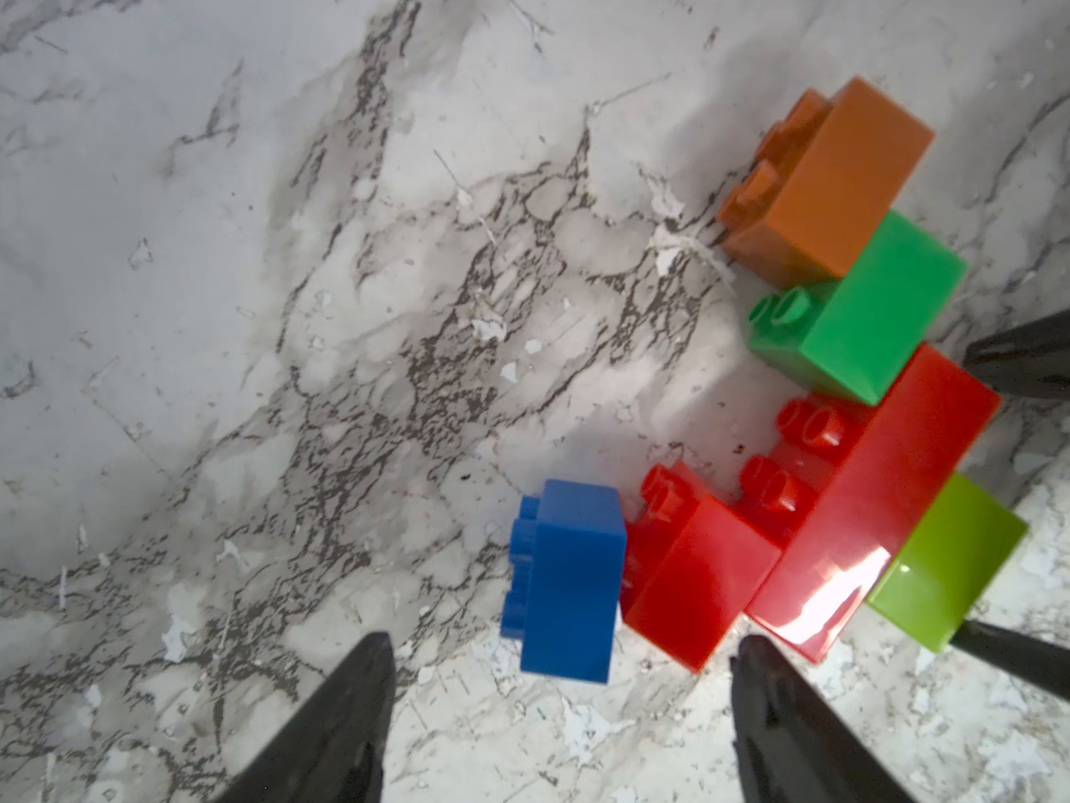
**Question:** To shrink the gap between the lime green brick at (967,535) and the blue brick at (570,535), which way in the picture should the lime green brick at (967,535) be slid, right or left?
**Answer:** left

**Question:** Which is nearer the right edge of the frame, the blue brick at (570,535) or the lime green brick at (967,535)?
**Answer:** the lime green brick

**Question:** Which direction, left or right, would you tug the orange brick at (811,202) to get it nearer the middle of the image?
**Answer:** left

